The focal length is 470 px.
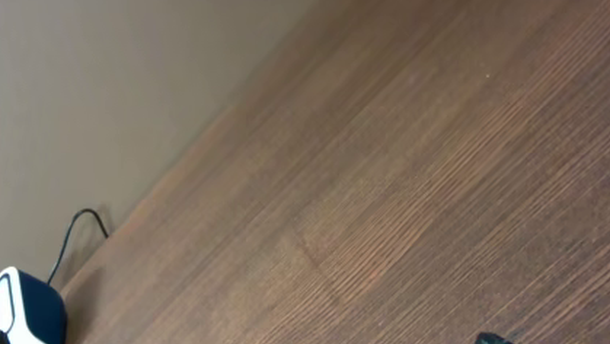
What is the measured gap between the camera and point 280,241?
1.196ft

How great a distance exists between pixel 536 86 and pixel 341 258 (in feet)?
0.511

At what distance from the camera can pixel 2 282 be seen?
497mm

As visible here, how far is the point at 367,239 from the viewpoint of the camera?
30.8 cm

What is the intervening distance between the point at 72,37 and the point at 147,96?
11.1 cm

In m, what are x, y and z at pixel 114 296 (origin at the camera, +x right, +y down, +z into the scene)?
(-0.206, 0.135, 0.487)

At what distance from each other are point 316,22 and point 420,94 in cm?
24.9

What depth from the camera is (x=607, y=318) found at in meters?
0.202

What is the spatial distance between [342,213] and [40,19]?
0.415 m

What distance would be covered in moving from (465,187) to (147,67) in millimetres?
420

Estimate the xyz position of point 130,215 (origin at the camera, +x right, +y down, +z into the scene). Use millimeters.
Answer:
(-228, 56, 593)

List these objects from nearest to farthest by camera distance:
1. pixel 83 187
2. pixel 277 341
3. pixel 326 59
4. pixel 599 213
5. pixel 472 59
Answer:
1. pixel 599 213
2. pixel 277 341
3. pixel 472 59
4. pixel 326 59
5. pixel 83 187

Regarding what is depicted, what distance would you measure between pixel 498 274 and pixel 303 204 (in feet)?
0.540

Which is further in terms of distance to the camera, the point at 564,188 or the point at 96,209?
the point at 96,209

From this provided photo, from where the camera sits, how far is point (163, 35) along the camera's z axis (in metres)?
0.558

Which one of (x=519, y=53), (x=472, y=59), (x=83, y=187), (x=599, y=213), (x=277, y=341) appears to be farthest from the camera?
(x=83, y=187)

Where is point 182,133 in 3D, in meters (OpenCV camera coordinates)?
(-0.161, -0.051, 0.607)

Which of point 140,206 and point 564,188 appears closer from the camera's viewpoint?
point 564,188

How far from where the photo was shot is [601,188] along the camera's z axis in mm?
237

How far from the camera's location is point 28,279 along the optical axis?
0.505 metres

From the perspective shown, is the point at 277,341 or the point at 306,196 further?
the point at 306,196

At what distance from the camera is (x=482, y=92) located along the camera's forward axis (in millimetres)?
325

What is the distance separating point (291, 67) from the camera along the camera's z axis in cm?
54.2
